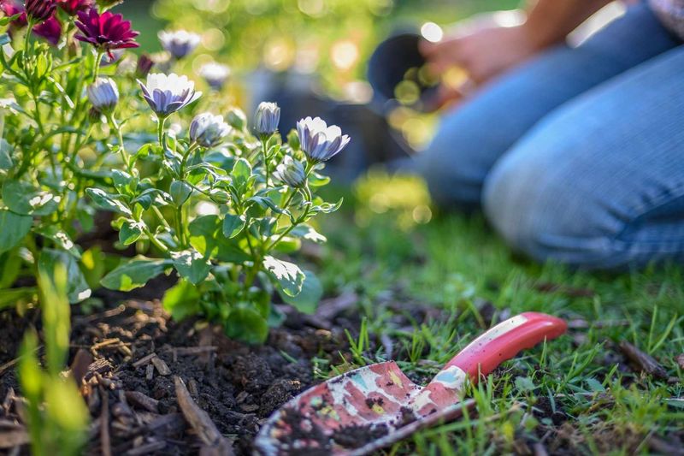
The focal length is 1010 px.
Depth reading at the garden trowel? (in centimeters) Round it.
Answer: 78 cm.
